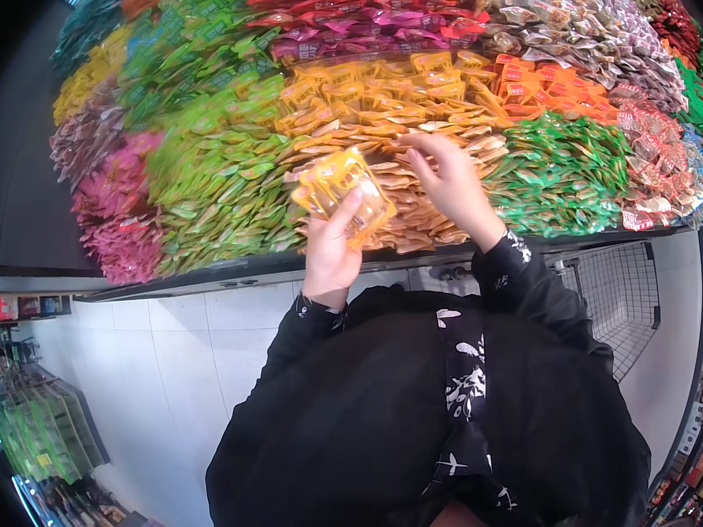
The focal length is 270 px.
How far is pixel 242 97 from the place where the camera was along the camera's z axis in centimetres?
34.4

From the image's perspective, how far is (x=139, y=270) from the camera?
0.467 m

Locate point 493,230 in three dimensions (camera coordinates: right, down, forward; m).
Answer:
(0.153, -0.038, 0.263)

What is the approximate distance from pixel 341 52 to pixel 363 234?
28.4 cm

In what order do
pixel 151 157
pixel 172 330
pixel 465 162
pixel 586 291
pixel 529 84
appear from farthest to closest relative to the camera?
pixel 172 330 > pixel 586 291 > pixel 151 157 > pixel 529 84 > pixel 465 162

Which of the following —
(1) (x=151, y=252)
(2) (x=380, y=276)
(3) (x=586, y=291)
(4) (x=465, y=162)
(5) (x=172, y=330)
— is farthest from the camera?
(5) (x=172, y=330)

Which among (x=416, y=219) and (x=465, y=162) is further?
(x=416, y=219)

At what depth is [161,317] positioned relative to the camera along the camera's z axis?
1503 mm

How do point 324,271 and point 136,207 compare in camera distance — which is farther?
point 136,207

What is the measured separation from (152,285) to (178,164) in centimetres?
60.0

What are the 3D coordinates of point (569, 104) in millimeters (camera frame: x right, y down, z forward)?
(328, -252, 259)

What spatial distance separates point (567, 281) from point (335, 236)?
3.234 feet

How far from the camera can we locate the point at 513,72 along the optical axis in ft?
0.912

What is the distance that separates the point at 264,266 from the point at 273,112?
0.422 meters

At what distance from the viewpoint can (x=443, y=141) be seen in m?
0.262

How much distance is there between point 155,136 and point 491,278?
0.596 metres

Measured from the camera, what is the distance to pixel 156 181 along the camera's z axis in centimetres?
37.9

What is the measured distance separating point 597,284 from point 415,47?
44.48 inches

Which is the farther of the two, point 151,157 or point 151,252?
point 151,252

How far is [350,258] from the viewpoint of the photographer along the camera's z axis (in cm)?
31.7

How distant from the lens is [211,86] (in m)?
0.317

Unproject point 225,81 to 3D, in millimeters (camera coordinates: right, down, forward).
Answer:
(-195, -277, 311)

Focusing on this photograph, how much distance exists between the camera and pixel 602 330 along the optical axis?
75.6 cm
